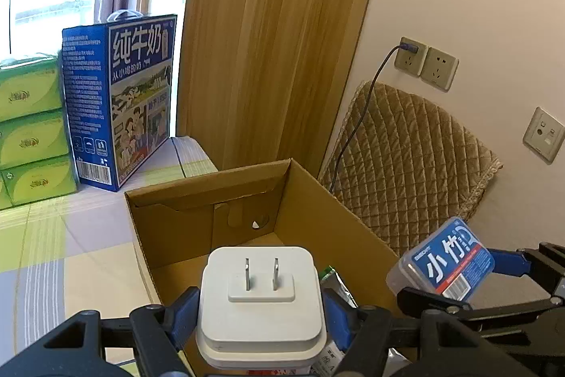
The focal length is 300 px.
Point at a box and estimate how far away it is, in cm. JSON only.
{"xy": [117, 67], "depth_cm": 35.6}
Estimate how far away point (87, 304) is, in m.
0.311
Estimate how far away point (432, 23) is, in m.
0.513
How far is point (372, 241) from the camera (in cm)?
29.3
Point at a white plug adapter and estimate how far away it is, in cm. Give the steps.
Position in the image: (260, 305)
Edges: (199, 308), (322, 308)
Span in pixels = 322 - 199 = 123 px
True span ≈ 5.5 cm
Depth = focal length × true span / span in pixels = 300 × 5.5 / 123 = 13.4 cm
